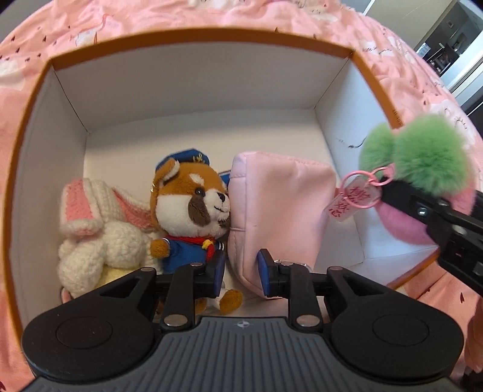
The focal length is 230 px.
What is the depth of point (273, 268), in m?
0.107
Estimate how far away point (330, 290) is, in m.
0.086
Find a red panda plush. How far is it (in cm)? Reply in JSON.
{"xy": [190, 217], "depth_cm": 15.2}
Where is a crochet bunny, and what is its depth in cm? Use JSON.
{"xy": [99, 232], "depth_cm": 11.8}
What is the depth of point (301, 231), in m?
0.176
